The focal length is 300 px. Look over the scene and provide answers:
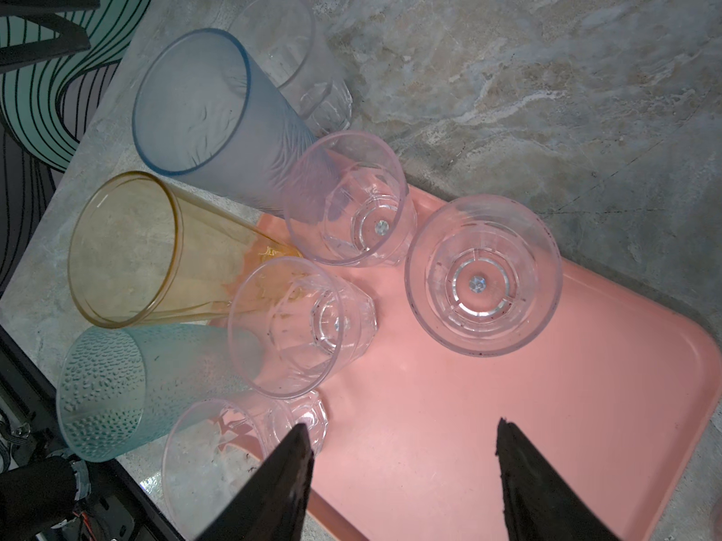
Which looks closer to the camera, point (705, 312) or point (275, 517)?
point (275, 517)

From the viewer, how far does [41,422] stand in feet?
1.28

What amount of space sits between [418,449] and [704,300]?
23.7 centimetres

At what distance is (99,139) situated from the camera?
440mm

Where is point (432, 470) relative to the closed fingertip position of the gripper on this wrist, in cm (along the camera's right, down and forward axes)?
(4.6, 10.1, 14.7)

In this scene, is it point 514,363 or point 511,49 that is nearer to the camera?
point 514,363

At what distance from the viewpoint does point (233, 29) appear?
0.38 metres

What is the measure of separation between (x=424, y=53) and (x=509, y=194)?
0.16m

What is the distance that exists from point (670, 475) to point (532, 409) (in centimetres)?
9.2

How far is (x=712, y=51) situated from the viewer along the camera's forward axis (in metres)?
0.20

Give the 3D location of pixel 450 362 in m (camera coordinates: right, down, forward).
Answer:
(0.076, 0.071, 0.246)

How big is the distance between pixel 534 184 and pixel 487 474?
22.1 centimetres

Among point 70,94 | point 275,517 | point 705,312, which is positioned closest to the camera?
point 275,517

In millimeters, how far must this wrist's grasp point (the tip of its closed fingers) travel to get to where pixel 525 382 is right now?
177

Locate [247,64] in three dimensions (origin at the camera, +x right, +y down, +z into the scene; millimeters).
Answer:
(-59, -102, 168)

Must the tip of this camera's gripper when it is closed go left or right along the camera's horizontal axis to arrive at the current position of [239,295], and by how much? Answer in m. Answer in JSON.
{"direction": "left", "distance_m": 0.094}

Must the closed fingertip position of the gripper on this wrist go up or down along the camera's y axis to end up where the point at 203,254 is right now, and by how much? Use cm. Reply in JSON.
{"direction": "up", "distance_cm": 5.9}

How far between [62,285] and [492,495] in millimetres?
524

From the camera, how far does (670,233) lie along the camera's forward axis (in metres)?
0.20

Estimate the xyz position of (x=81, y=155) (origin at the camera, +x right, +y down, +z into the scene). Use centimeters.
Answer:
(-36.3, -14.1, 44.8)

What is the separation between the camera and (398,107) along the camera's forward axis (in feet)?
0.96

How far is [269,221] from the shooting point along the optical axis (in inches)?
12.89

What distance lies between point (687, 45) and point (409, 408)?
1.170 feet

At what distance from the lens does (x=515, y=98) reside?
0.26 metres

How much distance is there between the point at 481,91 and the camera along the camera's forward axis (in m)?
0.27

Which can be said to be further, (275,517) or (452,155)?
(452,155)

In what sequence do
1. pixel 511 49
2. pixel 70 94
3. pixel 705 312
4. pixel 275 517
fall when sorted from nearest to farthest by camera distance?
1. pixel 275 517
2. pixel 705 312
3. pixel 511 49
4. pixel 70 94
